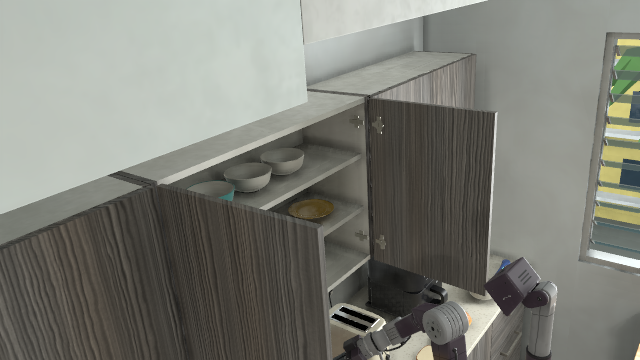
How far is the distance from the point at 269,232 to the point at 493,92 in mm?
1933

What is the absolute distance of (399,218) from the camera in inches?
77.07

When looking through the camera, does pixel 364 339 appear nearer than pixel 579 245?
Yes

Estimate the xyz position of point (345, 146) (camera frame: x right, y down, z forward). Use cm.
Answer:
(9.4, -12.4, 200.5)

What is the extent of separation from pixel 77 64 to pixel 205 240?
72.9 cm

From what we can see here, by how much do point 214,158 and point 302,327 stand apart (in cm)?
50.9

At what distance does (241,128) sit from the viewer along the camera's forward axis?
1615 mm

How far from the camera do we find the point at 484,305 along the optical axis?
253.8 centimetres

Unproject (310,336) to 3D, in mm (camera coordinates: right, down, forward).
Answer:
(-19, 315, 1091)

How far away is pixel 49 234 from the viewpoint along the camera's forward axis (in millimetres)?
1049

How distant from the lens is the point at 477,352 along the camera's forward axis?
2.405 metres

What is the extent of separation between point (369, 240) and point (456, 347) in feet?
2.496

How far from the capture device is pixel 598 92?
236.9cm

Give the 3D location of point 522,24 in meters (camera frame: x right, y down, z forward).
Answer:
(0.920, -0.707, 2.467)

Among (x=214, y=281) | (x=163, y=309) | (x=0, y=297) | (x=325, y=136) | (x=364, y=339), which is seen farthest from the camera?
(x=325, y=136)

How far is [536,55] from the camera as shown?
2.475m

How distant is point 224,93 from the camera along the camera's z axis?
64.9 cm

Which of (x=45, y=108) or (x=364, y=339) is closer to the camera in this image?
(x=45, y=108)

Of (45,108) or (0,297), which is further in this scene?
(0,297)

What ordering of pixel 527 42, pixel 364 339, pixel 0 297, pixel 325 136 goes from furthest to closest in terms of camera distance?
pixel 527 42 → pixel 325 136 → pixel 364 339 → pixel 0 297

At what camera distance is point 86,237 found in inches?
43.79

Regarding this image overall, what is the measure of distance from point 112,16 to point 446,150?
136.5cm

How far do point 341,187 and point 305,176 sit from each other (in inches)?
12.82
